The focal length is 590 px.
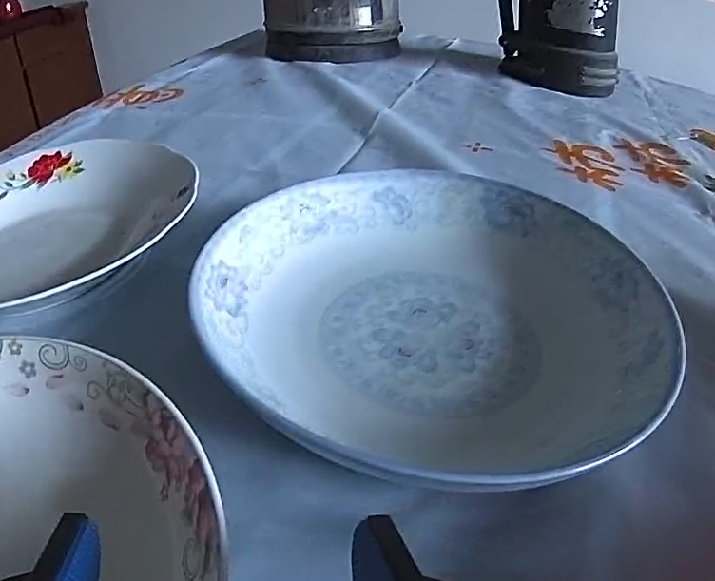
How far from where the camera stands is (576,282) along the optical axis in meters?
0.24

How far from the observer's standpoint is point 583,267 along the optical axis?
0.24m

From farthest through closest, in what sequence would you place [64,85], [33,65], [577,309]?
[64,85] → [33,65] → [577,309]

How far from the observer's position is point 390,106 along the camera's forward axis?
0.47 metres

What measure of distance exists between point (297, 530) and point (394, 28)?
24.23 inches

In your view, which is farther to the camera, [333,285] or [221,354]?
[333,285]

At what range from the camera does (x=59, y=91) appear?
6.858ft

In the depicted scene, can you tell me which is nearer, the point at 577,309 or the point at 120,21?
the point at 577,309

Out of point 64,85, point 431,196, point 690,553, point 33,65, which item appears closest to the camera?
point 690,553

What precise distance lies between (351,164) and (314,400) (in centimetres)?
21.0

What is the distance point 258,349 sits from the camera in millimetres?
196

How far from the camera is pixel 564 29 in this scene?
524mm

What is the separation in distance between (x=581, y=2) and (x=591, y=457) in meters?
0.52

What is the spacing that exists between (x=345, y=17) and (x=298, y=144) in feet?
0.95

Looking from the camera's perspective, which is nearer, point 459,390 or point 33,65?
point 459,390

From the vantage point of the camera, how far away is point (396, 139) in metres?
0.40

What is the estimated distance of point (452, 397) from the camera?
19.3cm

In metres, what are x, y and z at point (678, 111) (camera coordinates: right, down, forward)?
(0.368, -0.207, 0.565)

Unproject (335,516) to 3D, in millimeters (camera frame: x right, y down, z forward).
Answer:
(-5, 63, 156)

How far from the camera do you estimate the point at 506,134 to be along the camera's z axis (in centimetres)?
42.3

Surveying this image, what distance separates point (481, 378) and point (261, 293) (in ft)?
0.29

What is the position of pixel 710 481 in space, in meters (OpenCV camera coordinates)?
(0.127, 0.058, 0.169)

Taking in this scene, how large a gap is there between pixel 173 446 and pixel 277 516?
3.8cm
